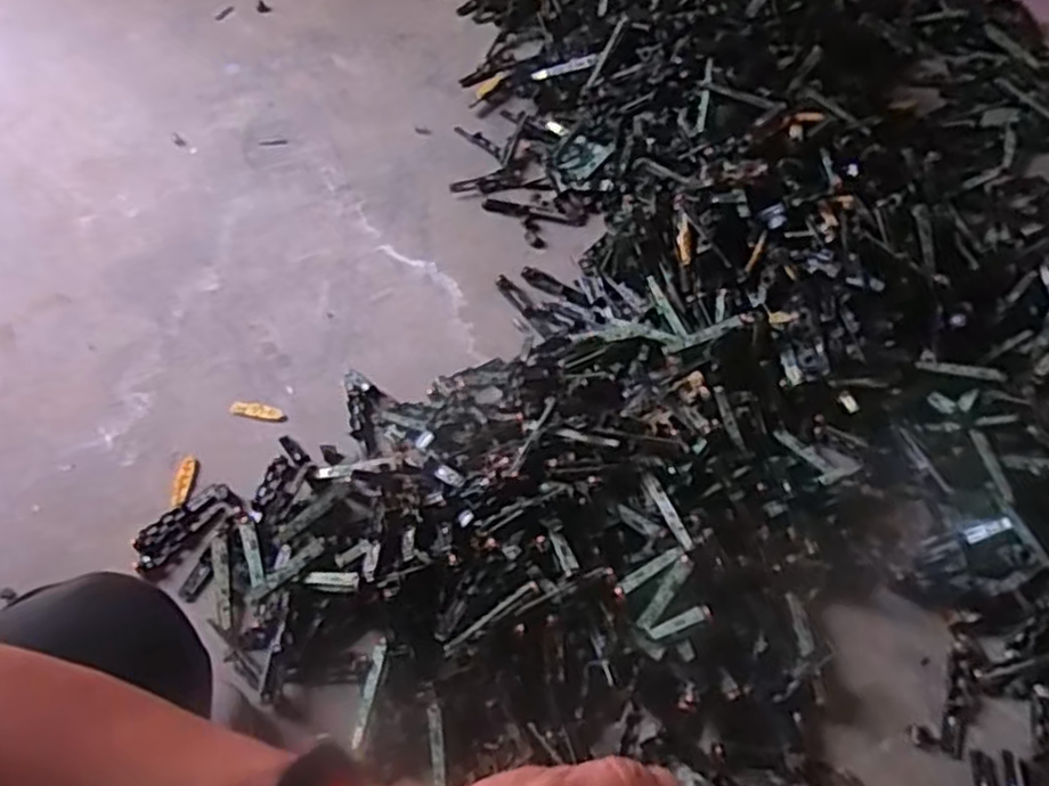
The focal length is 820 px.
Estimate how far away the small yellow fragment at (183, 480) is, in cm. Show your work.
Opposite edges: (189, 455), (178, 506)
Real size ≈ 5.9 cm
Size in the image = sqrt((189 - 178)^2 + (506 - 455)^2) = 52 px
Depth = focal length * real size / size in the image = 820 * 5.9 / 52 = 93.0 cm
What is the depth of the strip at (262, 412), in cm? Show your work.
Opposite edges: (229, 407), (287, 417)
Real size ≈ 6.9 cm
Size in the image = sqrt((287 - 229)^2 + (417 - 407)^2) = 59 px
Depth = focal length * real size / size in the image = 820 * 6.9 / 59 = 95.9 cm
